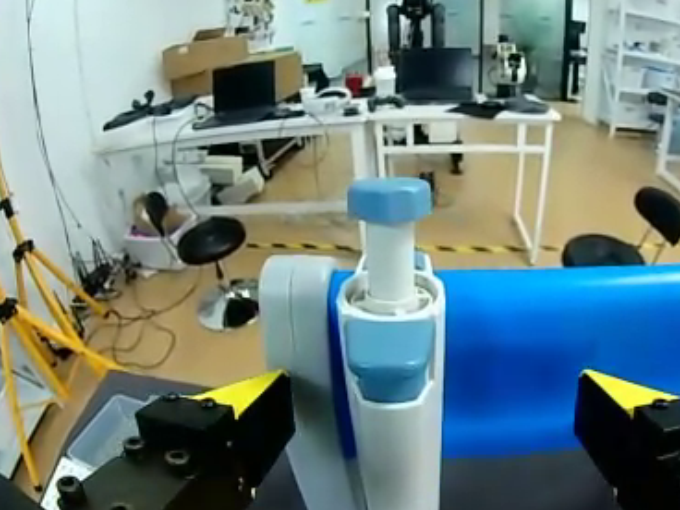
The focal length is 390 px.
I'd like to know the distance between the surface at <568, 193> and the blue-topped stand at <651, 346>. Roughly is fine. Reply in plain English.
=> It comes to 2.7 m.
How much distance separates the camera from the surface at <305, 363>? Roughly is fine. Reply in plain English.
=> The camera is 0.1 m from the surface at <305, 363>.
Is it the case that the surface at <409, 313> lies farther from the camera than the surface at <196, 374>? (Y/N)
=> N
